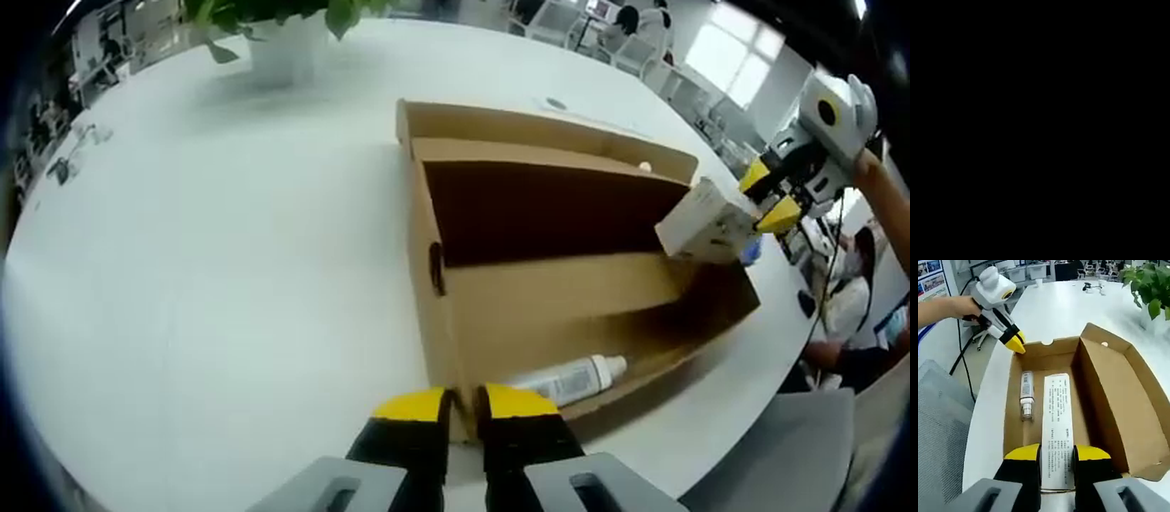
Pick the farther one: the open box at pixel (1125, 391) or the white carton at pixel (1057, 426).
Answer: The open box
Pick the farther one: pixel (1040, 378) or pixel (970, 370).
Answer: Pixel (970, 370)
Pick the farther one: pixel (1022, 281) or pixel (1149, 396).
Answer: Pixel (1022, 281)
Pick the farther one: pixel (1110, 302) or pixel (1143, 337).
Answer: Pixel (1110, 302)
how about pixel (984, 337), is it farther than 300 centimetres from the camera
Return a boolean.
Answer: False
Please determine how far apart pixel (1143, 337) and the white carton at pixel (1057, 426) are.
Answer: Approximately 51.9 centimetres
how far away is the open box at pixel (1125, 391) from pixel (1110, 302)
Answer: Approximately 73.3 centimetres
Please determine how far apart pixel (984, 337) and pixel (1149, 396) are.
Answer: Approximately 225.4 centimetres
